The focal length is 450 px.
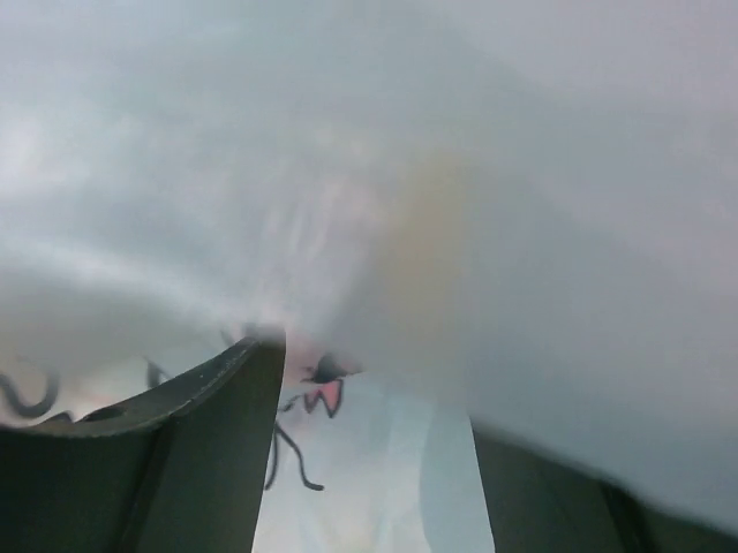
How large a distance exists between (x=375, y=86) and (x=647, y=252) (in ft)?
0.485

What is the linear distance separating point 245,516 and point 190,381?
0.037 metres

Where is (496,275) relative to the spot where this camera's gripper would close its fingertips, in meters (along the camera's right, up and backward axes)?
(0.058, 0.016, -0.060)

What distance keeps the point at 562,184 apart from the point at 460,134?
5.2 cm

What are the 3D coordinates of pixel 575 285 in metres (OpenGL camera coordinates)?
(0.094, -0.005, -0.209)

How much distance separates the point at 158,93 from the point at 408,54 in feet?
0.379

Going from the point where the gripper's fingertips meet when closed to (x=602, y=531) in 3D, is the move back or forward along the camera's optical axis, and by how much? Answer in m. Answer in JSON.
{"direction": "back", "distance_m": 0.088}

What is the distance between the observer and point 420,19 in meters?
0.207

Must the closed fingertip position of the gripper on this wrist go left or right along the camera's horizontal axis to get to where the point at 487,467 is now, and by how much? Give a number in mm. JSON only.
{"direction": "right", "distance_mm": 30}

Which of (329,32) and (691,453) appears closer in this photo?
(691,453)

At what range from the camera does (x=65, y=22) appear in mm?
207

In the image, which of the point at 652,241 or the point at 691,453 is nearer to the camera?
the point at 691,453

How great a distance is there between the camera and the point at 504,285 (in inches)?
8.25

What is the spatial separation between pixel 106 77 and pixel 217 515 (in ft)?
0.665

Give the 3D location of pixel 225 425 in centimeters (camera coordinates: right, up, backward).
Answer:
(-3.0, -3.1, -9.2)

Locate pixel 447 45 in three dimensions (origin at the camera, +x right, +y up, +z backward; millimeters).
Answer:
(35, 103, -207)

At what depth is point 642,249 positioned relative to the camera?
0.693 feet

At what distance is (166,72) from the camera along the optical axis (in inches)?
8.17

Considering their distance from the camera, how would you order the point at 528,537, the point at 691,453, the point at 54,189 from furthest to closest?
1. the point at 54,189
2. the point at 528,537
3. the point at 691,453

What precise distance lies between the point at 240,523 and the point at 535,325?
0.154m

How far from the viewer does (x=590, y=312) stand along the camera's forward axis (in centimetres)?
20.9

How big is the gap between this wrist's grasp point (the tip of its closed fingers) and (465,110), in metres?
0.117

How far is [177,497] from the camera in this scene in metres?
0.070

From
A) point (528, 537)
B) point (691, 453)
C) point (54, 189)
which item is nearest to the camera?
point (691, 453)

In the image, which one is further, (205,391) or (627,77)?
(627,77)

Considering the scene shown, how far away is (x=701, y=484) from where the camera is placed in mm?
44

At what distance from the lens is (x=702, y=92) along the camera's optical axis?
0.216m
